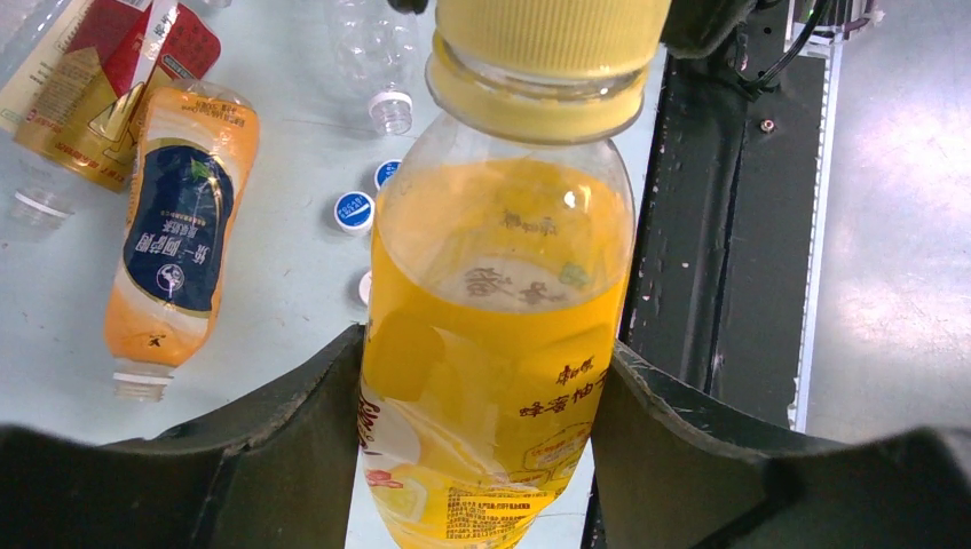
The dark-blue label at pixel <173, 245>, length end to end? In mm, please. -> 101 mm.
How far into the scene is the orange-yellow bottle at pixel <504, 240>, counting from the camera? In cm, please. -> 9.0 cm.
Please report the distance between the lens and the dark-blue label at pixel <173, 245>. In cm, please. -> 30.4 cm.
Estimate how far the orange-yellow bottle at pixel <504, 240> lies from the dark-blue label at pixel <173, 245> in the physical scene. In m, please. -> 0.293 m.
